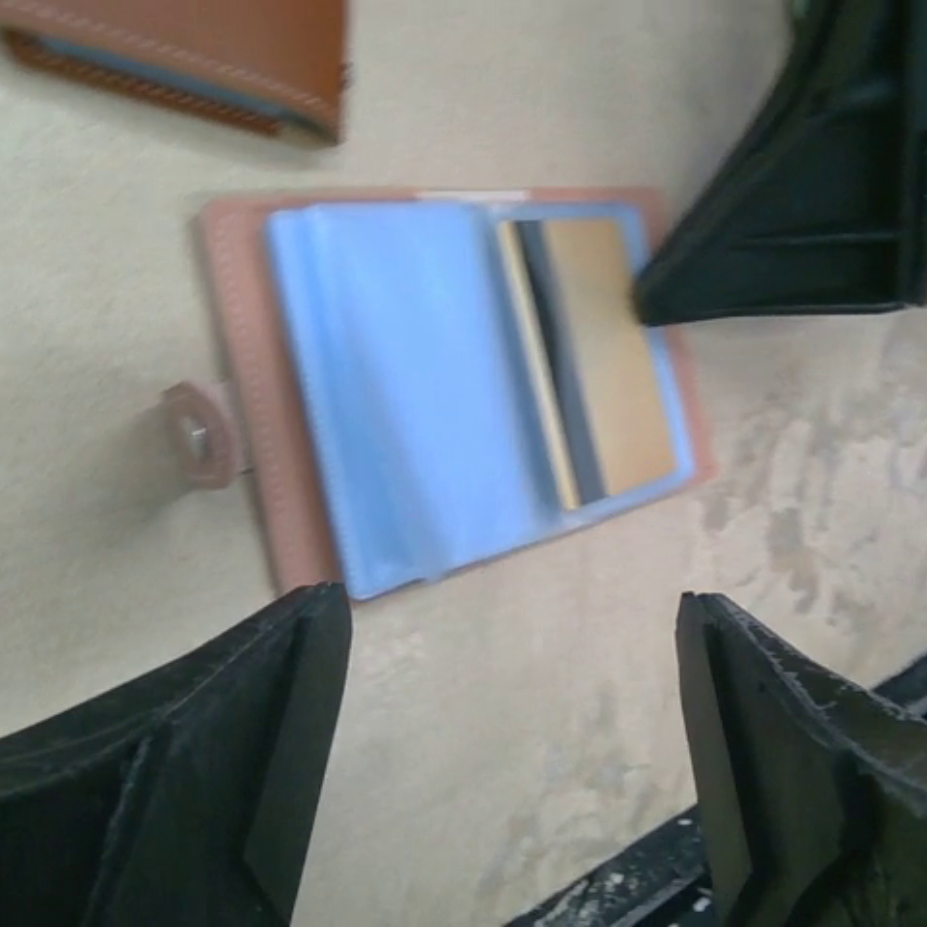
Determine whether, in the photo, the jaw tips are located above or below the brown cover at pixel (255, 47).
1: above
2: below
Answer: 2
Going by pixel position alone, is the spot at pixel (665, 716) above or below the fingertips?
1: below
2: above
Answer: 1
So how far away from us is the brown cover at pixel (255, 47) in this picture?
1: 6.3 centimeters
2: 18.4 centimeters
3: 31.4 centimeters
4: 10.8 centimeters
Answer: 2
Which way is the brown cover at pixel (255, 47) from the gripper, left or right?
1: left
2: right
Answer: 1
